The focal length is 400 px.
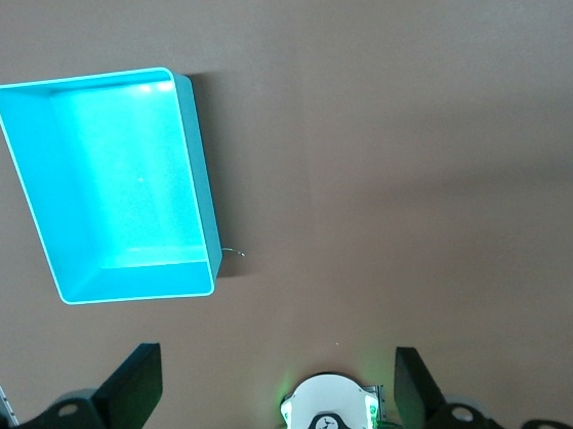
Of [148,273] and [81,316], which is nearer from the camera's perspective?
[148,273]

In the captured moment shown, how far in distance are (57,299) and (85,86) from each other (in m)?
0.394

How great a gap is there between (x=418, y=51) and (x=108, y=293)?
1.940 ft

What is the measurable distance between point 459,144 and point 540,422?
22.19 inches

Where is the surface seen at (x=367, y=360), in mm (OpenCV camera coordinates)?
(153, 276, 737)

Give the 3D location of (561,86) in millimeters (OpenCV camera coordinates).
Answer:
(402, -188, 562)

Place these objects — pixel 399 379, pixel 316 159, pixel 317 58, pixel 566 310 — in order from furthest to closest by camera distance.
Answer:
pixel 566 310, pixel 316 159, pixel 317 58, pixel 399 379

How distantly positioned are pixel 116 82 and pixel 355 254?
454 millimetres

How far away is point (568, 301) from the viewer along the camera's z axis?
26.35 inches

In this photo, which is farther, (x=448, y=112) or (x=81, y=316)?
(x=81, y=316)

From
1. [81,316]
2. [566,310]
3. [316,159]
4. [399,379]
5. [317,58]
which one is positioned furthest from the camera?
[81,316]

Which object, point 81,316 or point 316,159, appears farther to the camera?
point 81,316

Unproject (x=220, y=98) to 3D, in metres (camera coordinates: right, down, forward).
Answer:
(-0.098, -0.174, 0.605)

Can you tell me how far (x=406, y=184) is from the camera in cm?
62.5

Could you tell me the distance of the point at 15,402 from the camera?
826mm

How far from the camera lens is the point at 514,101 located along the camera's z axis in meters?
0.574

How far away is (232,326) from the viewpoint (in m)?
0.732

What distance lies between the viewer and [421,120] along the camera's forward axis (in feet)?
1.943

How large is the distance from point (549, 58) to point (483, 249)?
303 mm

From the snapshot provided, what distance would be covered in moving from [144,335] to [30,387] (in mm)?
282

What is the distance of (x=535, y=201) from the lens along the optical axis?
0.618 metres

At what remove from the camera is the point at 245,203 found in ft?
2.148

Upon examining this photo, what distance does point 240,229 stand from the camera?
670 mm
